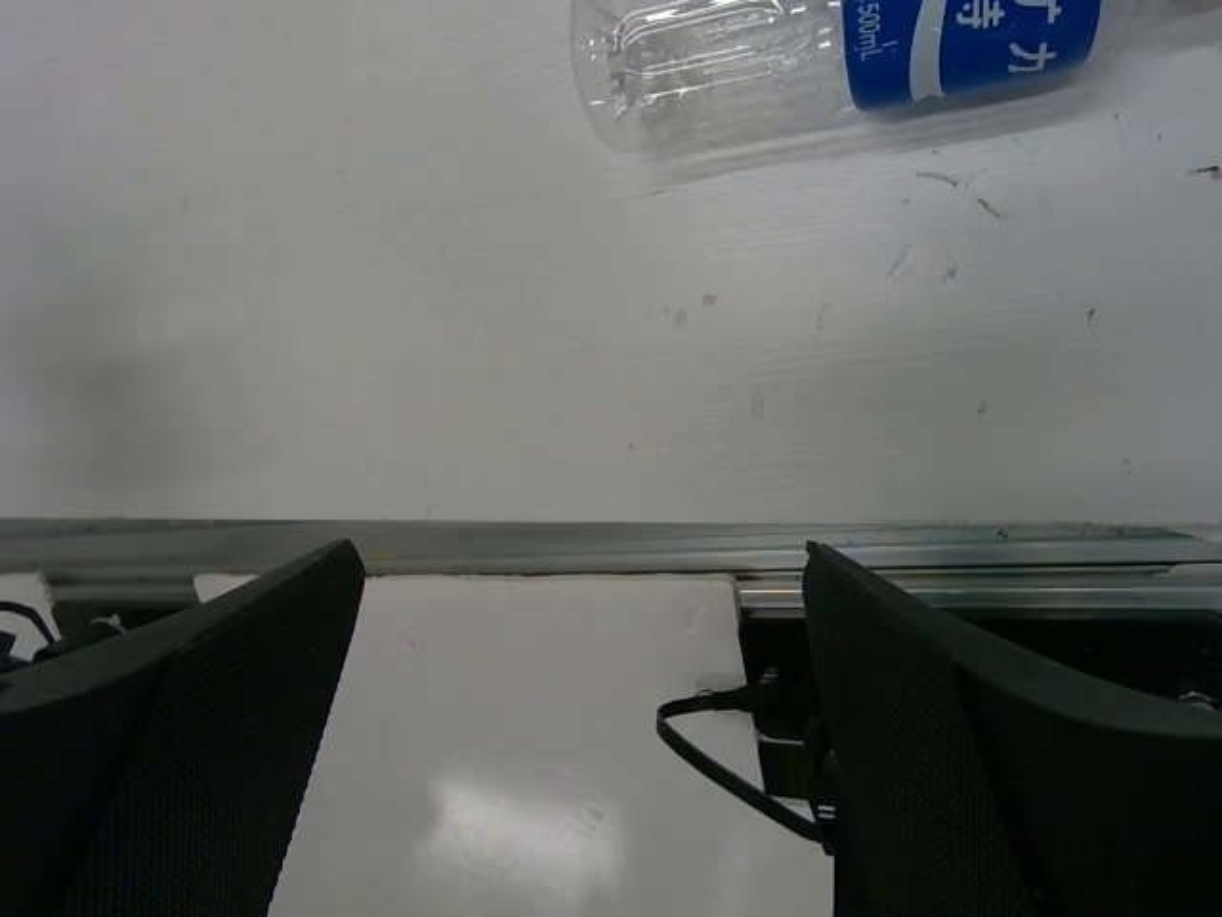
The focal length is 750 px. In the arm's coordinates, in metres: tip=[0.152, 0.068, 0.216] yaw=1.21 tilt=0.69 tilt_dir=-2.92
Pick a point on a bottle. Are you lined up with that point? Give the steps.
Bottle: pixel (676, 75)
Going straight down, the gripper lands at: (791, 371)
Gap right in the image ~ -0.057 m
Gap up in the image ~ 0.121 m
Image right, in the arm's axes = (cos(yaw), sin(yaw)) = (cos(1.21), sin(1.21)) = (0.353, 0.936)
Image up, in the arm's axes = (-sin(yaw), cos(yaw)) = (-0.936, 0.353)
Move = gap right * image right + gap up * image up = -0.057 * (0.353, 0.936) + 0.121 * (-0.936, 0.353) = (-0.133, -0.011) m
Target = tip + move = (0.152, 0.068) + (-0.133, -0.011) = (0.019, 0.057) m
Length of the move = sqrt((-0.133)**2 + (-0.011)**2) = 0.133 m
Lined up (within 0.02 m)? 0.133 >= 0.02, so no
